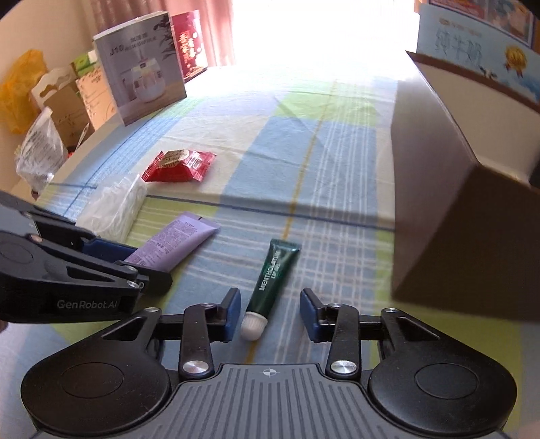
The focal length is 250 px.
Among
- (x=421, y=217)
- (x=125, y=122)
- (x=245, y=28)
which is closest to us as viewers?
(x=421, y=217)

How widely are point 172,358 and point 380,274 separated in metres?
0.162

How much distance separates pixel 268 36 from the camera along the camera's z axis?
1.213m

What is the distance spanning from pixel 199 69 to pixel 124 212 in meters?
0.480

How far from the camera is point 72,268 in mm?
87

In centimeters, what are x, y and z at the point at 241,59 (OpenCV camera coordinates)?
(-16.3, -101.1, 120.6)

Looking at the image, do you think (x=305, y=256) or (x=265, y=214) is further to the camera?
(x=265, y=214)

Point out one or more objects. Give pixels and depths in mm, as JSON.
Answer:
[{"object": "white cap", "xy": [253, 326], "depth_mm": 152}]

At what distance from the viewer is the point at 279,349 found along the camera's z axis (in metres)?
0.152

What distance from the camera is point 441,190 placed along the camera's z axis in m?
0.101

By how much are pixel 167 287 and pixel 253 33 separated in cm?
153.3

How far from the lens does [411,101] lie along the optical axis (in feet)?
0.562

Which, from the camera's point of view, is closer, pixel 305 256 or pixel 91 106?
pixel 305 256

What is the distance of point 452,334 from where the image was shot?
5.46 inches

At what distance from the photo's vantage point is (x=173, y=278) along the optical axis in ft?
0.627

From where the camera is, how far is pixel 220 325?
3.73 inches

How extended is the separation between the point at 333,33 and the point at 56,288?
169.7 cm

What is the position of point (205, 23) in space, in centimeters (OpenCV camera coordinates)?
(-36.3, -119.2, 102.4)
